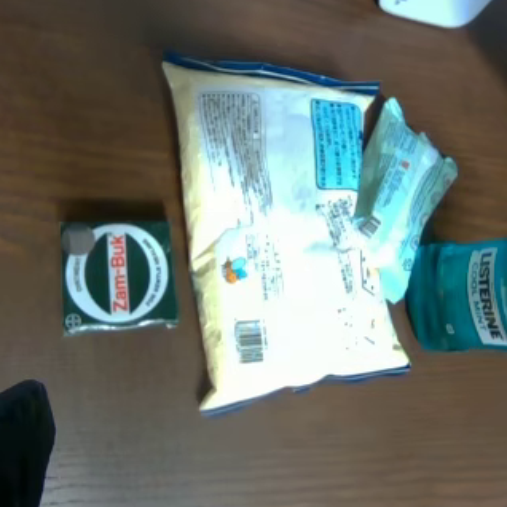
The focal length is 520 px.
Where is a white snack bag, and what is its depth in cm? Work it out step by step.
Pixel: (270, 118)
Endpoints: (269, 66), (304, 384)
Apparent span = sqrt((304 - 269)^2 + (384 - 66)^2) = 320 px
Actual span ≈ 19.4 cm
Depth = focal length * actual span / apparent span = 520 * 19.4 / 320 = 31.5 cm
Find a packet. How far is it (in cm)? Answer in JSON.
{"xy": [408, 174], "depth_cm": 36.0}
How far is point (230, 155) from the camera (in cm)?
29.9
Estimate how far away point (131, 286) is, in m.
0.293
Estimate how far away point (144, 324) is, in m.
0.293
